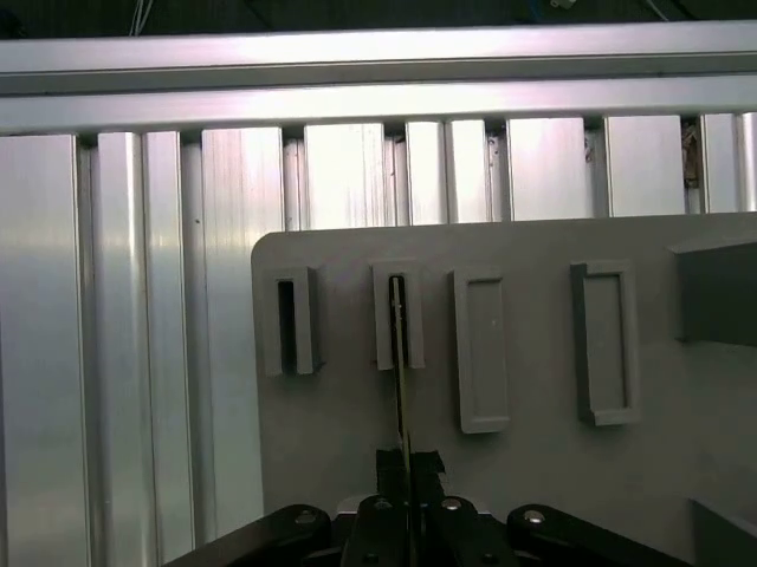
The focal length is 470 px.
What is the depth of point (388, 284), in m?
0.15
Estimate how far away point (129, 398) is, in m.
0.18
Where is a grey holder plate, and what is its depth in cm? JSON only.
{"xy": [600, 418], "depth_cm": 16.3}
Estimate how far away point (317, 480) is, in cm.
17.1
